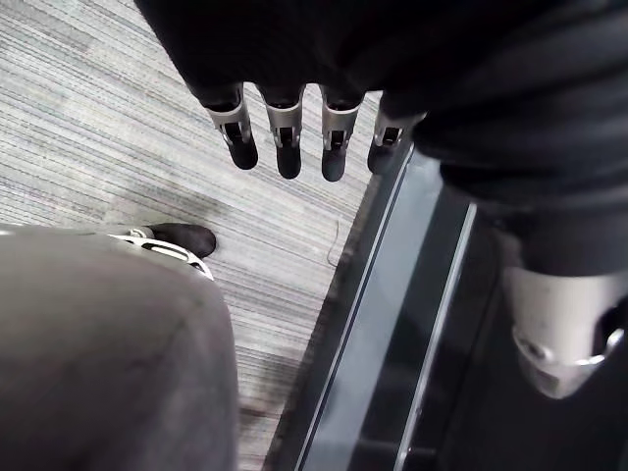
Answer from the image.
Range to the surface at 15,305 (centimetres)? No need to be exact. Estimated at 11 centimetres.
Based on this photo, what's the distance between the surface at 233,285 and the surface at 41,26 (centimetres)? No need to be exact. I'd say 52 centimetres.
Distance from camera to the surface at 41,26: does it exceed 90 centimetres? no
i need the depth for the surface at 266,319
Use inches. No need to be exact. I'd estimate 25 inches.
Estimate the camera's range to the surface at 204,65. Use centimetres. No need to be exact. Approximately 8 centimetres.
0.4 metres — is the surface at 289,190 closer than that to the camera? no
